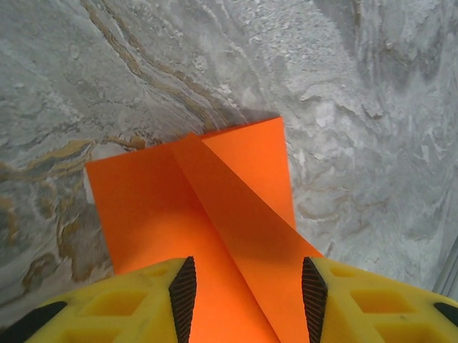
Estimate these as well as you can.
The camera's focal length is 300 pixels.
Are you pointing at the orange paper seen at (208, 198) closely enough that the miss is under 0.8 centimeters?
no
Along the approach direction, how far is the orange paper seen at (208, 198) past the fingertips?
~2.5 centimeters
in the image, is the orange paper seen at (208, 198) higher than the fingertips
yes
